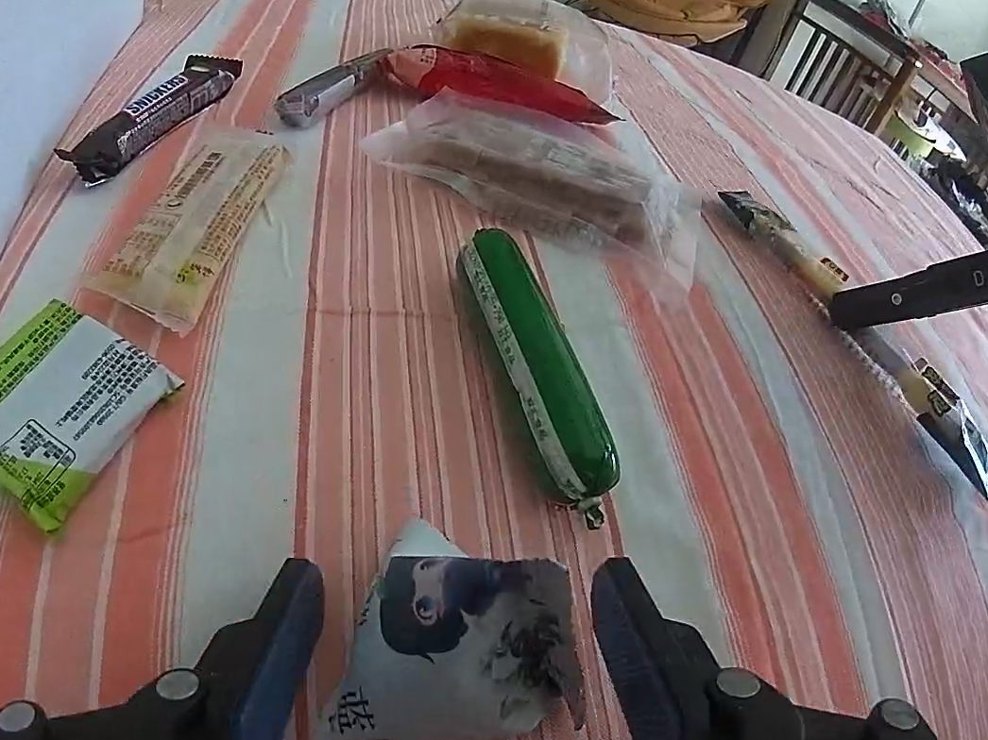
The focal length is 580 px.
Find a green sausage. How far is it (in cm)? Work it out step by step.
Position in the image: (536, 363)
Endpoints: (513, 388), (578, 361)
Size in pixels = √((578 − 513)² + (388 − 361)²) = 70 px
Physical size ≈ 1.9 cm
Distance = focal length × physical size / size in pixels = 580 × 1.9 / 70 = 15.7 cm
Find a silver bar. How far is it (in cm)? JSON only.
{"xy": [324, 94], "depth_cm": 23.2}
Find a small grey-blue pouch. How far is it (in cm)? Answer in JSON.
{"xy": [461, 670], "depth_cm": 10.2}
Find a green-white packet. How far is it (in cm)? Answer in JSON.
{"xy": [55, 415], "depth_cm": 12.0}
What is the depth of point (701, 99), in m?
0.413
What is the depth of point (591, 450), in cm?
14.1
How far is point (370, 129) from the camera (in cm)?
24.5
